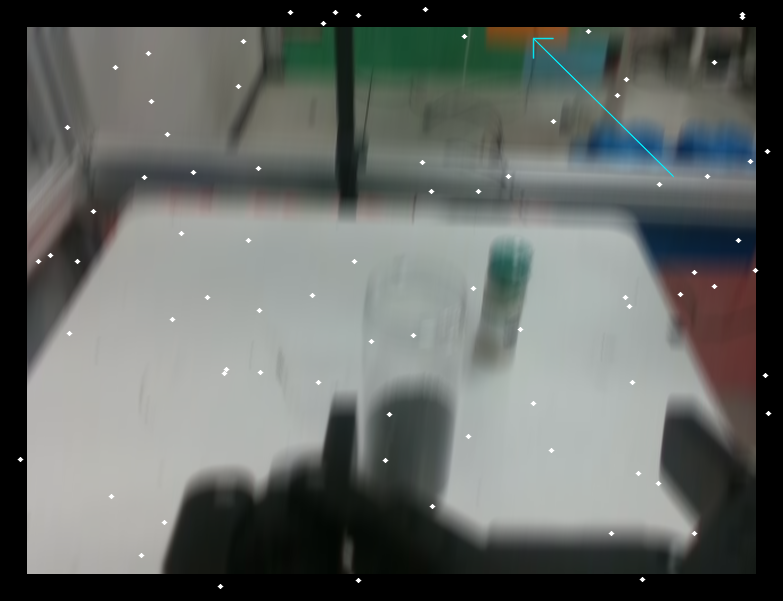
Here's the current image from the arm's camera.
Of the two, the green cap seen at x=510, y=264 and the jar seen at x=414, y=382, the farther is the green cap.
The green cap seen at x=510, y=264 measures 34mm across.
